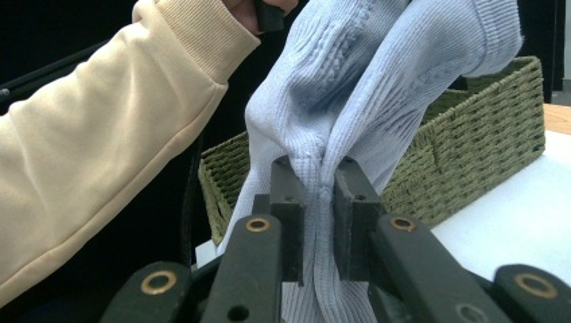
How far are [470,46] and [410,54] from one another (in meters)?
0.023

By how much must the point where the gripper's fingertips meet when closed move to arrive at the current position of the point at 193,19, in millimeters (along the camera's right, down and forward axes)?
(-91, -133, 148)

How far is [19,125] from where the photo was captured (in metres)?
0.302

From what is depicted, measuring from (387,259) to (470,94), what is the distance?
0.425 meters

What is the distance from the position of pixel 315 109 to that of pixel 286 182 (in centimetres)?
3.4

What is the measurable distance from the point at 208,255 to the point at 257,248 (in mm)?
413

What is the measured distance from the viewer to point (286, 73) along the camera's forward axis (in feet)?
0.316

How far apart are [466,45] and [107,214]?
1.142ft

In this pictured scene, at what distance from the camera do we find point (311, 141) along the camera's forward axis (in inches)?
3.76

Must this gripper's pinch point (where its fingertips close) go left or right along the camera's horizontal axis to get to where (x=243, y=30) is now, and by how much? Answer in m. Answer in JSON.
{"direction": "left", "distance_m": 0.046}

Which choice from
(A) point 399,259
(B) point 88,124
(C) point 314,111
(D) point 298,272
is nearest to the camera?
(A) point 399,259

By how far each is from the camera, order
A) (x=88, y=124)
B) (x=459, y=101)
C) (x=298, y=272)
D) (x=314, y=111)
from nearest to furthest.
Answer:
(x=298, y=272) → (x=314, y=111) → (x=88, y=124) → (x=459, y=101)

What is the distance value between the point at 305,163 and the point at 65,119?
314mm

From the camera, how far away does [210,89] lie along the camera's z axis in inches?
11.27

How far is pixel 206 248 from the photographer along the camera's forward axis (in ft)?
1.498

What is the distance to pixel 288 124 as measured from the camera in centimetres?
9.8

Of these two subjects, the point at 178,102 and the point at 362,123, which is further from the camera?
the point at 178,102

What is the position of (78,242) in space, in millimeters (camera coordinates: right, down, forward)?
(-224, 89, 316)

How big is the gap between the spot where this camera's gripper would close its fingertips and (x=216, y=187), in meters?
0.369

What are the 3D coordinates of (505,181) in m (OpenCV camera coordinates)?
(0.256, 0.023, 0.336)

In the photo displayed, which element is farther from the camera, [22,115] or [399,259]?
[22,115]

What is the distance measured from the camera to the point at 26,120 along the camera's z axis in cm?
30.2

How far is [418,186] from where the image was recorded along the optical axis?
11.66 inches

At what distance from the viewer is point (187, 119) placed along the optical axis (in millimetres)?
300

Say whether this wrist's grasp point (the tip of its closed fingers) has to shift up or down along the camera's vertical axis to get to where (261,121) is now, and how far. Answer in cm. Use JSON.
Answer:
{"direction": "up", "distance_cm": 2.1}

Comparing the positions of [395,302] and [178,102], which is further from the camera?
[178,102]

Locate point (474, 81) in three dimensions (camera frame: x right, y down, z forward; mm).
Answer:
(250, -105, 383)
